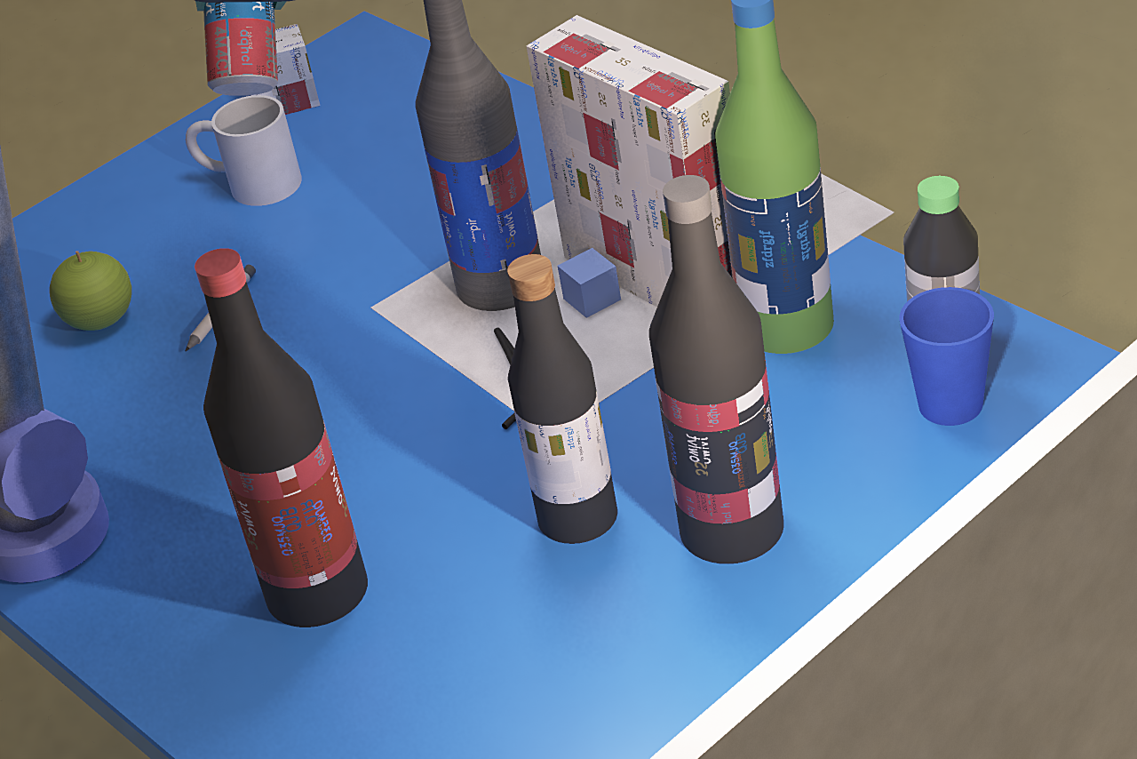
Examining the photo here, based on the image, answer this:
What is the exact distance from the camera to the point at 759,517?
5.215 ft

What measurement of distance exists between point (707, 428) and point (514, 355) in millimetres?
146

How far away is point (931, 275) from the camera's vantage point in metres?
1.678

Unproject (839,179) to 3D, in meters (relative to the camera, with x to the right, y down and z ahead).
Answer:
(0.366, -0.270, 3.049)

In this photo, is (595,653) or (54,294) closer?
(595,653)

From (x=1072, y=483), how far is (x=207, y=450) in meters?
0.712

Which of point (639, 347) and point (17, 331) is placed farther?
point (639, 347)

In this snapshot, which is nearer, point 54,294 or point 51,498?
point 51,498

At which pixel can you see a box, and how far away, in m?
[624, 145], 1.753 m

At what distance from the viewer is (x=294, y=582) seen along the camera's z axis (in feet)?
5.224

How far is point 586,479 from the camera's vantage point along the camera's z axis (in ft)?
5.292

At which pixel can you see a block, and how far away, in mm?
[589, 283], 1832 mm

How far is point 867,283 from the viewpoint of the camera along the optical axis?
183.2 cm

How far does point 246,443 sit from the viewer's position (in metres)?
1.510

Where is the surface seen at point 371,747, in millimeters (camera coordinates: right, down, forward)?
(-133, 248, 1525)

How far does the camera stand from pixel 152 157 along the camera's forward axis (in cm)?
213.4

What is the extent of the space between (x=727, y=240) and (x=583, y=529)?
284 mm

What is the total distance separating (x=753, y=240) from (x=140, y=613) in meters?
0.535

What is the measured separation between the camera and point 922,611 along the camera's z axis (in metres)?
1.338
